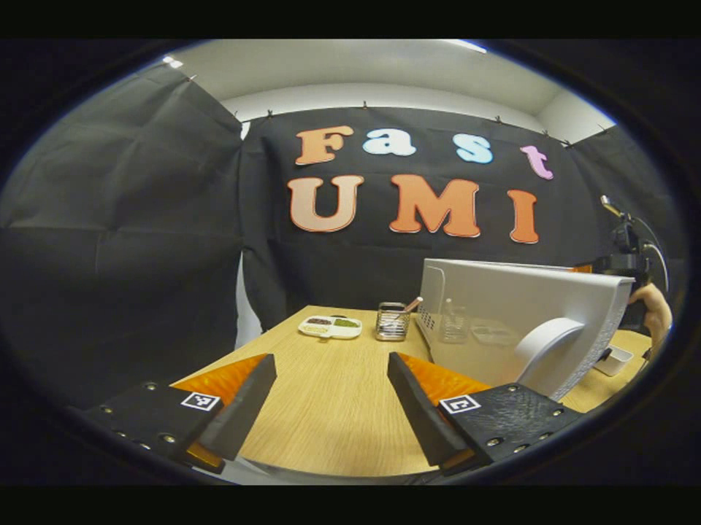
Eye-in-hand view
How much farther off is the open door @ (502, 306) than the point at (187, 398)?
Approximately 16.6 cm
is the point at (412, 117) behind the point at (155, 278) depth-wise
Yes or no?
Yes
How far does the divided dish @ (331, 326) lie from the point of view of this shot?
Approximately 61.6 cm
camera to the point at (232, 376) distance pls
Approximately 10.6 cm
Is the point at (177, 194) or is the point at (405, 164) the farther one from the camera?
The point at (405, 164)
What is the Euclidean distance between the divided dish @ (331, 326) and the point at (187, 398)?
Approximately 56.6 cm
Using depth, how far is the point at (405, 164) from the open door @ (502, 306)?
Approximately 86.1 cm
